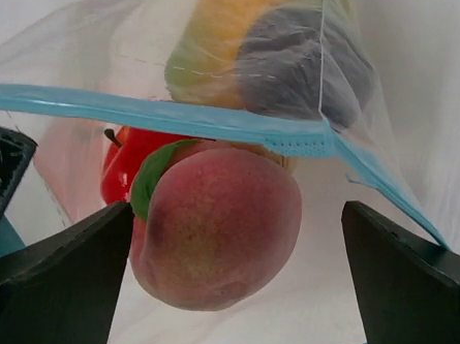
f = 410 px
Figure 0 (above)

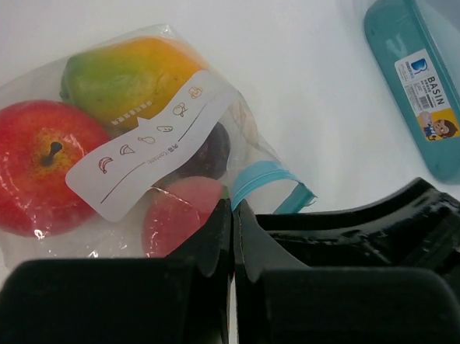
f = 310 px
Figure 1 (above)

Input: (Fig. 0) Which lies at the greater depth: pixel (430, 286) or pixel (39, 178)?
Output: pixel (39, 178)
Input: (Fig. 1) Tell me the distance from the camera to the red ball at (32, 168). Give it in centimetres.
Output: approx. 15.4 cm
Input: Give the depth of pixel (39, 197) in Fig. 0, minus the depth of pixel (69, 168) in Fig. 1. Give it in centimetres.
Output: 22.0 cm
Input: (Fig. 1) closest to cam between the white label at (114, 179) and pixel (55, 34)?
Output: the white label at (114, 179)
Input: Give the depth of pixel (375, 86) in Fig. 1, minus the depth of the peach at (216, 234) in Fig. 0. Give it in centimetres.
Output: 30.2 cm
